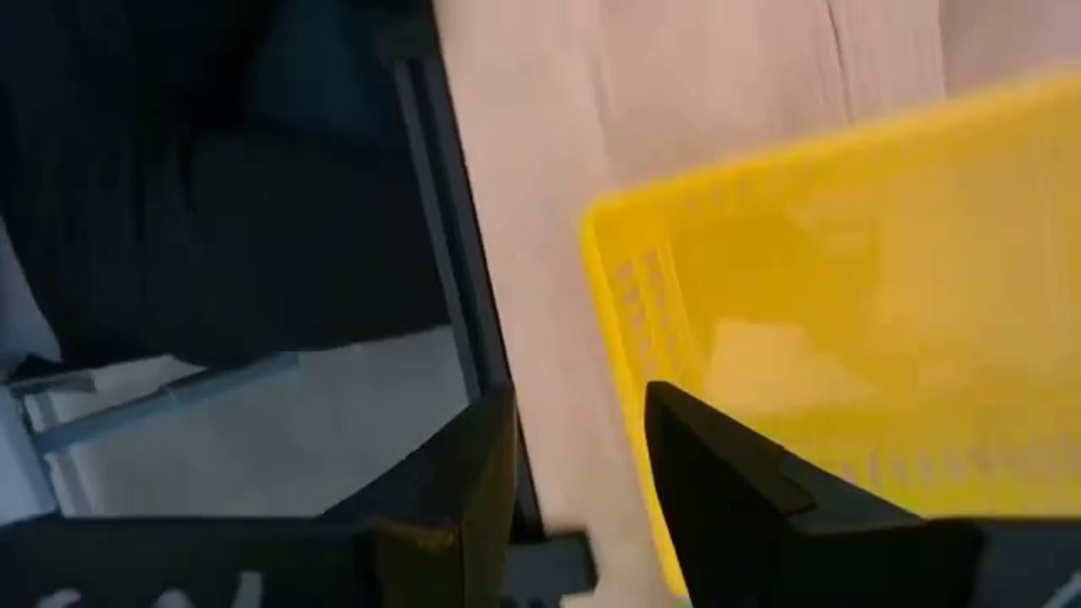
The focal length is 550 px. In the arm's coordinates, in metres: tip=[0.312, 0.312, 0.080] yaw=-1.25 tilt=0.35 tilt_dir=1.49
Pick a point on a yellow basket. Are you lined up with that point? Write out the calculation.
Yellow basket: at (835, 281)
Going straight down, the gripper lands at: (643, 318)
Offset right in the picture ≈ 0.057 m
Offset up in the picture ≈ 0.014 m
Picture right, in the arm's axes = (cos(yaw), sin(yaw)) = (cos(-1.25), sin(-1.25)) = (0.315, -0.949)
Picture up, in the arm's axes = (-sin(yaw), cos(yaw)) = (0.949, 0.315)
Move = offset right · picture right + offset up · picture up = 0.057 · (0.315, -0.949) + 0.014 · (0.949, 0.315) = (0.031, -0.050) m
Goal = tip + move = (0.312, 0.312) + (0.031, -0.050) = (0.343, 0.262) m
Length of the move = √(0.031² + (-0.050)²) = 0.059 m
Lined up (within 0.02 m)? 0.059 ≥ 0.02, so no
